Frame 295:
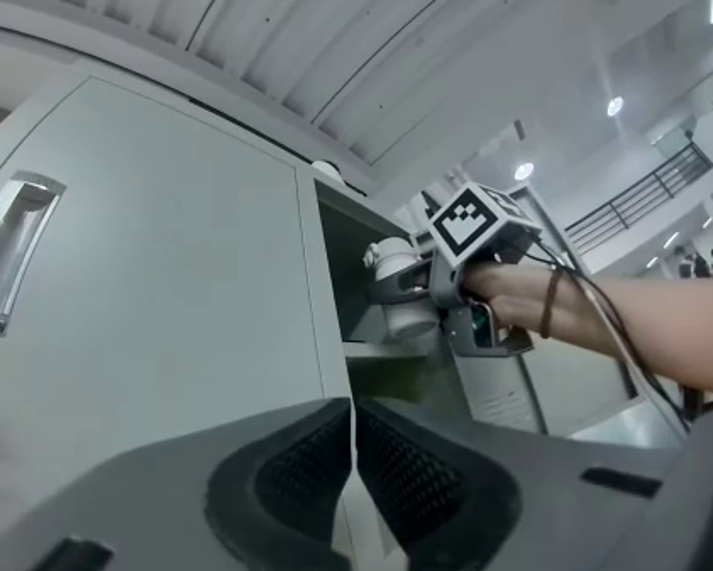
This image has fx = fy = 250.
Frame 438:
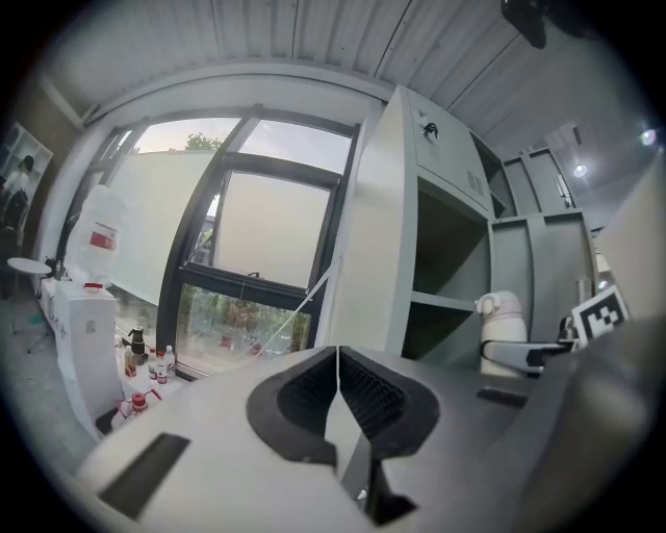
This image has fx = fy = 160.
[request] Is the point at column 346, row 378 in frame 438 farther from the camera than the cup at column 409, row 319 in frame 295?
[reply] no
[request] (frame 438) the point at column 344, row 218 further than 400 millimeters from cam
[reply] yes
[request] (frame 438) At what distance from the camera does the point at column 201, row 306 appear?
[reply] 840 millimeters
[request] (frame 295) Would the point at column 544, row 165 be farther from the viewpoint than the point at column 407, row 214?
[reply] yes
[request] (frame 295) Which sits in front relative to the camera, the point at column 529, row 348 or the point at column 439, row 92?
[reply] the point at column 529, row 348
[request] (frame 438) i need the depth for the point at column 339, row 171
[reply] 1074 millimeters
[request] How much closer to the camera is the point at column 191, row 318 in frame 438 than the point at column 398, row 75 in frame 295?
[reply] 266 millimeters
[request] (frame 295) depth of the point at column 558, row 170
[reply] 4426 millimeters
